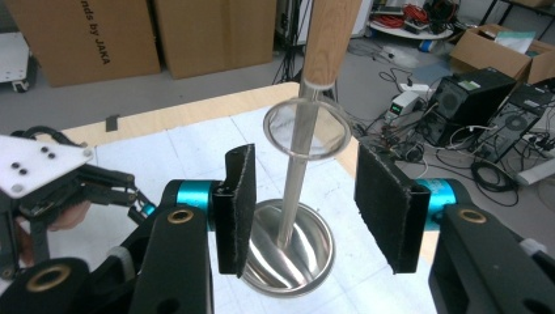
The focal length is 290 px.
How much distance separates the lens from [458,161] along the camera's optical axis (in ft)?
5.19

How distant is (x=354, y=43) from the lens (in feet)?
8.69

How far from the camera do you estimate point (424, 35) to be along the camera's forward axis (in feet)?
8.59

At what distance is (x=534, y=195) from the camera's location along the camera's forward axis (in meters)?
1.45

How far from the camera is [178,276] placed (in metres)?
0.05

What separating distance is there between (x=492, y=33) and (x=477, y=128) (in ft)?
4.63

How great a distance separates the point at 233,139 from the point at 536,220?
1570mm

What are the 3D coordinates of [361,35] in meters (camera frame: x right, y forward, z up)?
(0.832, 2.781, 1.184)

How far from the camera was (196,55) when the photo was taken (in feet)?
6.09

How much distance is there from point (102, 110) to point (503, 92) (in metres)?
2.20

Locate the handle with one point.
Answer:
(331, 39)

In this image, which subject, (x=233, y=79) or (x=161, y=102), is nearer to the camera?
(x=161, y=102)

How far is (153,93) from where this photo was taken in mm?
1769

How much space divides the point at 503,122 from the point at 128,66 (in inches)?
84.55

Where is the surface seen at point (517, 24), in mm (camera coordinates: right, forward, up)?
(2241, 2635, 1234)

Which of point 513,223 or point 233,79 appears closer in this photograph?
point 513,223

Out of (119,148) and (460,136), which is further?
(460,136)

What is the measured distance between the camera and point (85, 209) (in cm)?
29.8

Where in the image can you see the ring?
(305, 130)
